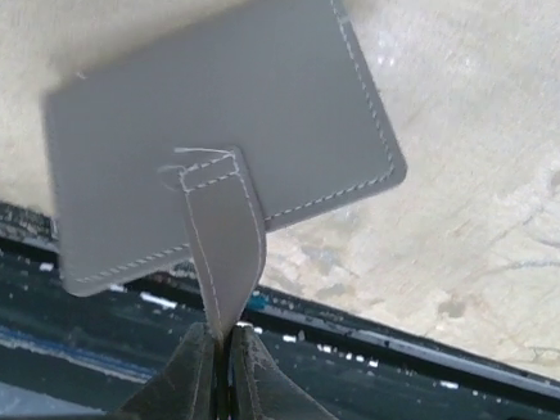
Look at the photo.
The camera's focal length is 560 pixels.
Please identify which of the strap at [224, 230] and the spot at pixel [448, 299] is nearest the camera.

The strap at [224, 230] is nearer.

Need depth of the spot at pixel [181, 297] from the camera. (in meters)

Around 0.274 m.

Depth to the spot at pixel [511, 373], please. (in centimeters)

Around 29.5 cm.

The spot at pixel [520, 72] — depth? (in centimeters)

Roughly 19.6 cm.

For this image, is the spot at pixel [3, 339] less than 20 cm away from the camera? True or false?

false

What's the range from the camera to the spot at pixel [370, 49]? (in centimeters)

It's 19.4 cm away.

